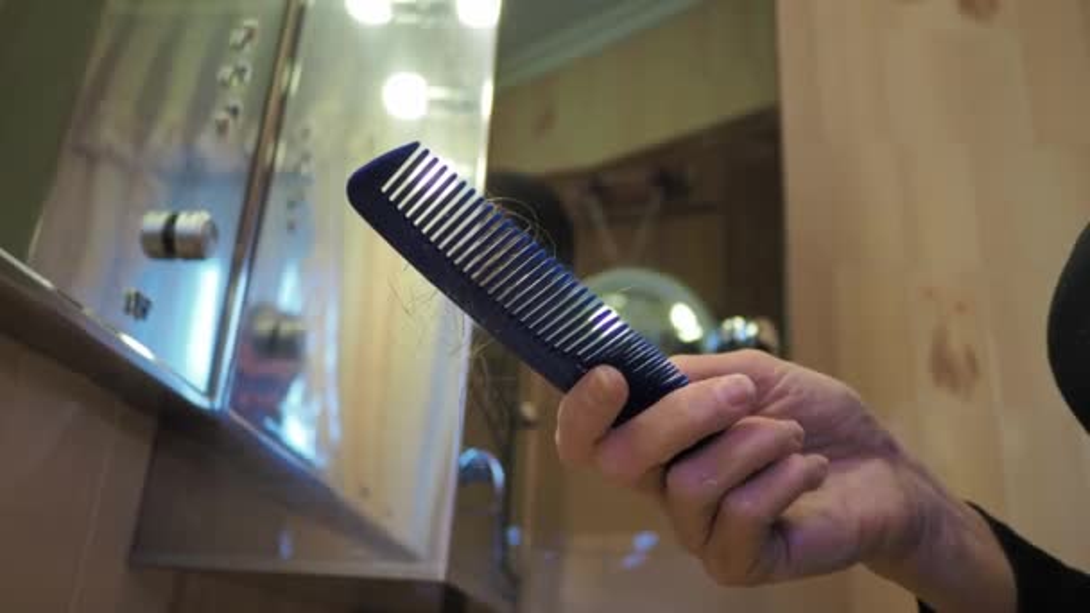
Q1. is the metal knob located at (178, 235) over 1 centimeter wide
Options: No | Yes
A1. Yes

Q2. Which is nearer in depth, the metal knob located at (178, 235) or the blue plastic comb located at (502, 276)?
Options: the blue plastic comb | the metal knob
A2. the blue plastic comb

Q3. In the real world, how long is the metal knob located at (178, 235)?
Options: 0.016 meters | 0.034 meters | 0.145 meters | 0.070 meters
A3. 0.034 meters

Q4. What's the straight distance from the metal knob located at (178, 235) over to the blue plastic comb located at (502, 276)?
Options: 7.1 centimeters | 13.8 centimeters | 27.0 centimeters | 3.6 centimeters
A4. 27.0 centimeters

